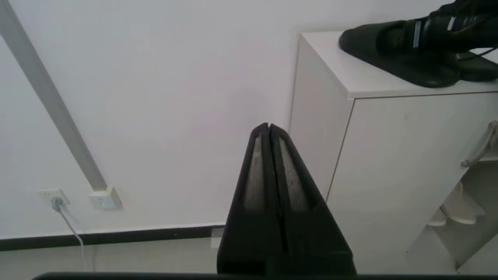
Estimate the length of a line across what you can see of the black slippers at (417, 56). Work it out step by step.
True span ≈ 15.8 cm
Endpoints: (356, 28), (471, 81)
Apparent span = √((471 − 356)² + (81 − 28)²) = 127 px
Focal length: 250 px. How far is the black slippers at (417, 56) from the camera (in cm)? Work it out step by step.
Distance = focal length × true span ÷ apparent span = 250 × 15.8 ÷ 127 = 31.1 cm
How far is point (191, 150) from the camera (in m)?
0.609
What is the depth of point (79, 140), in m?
0.561
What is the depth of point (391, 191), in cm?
39.2
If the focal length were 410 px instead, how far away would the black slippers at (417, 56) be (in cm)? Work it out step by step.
Distance = focal length × true span ÷ apparent span = 410 × 15.8 ÷ 127 = 51.0 cm
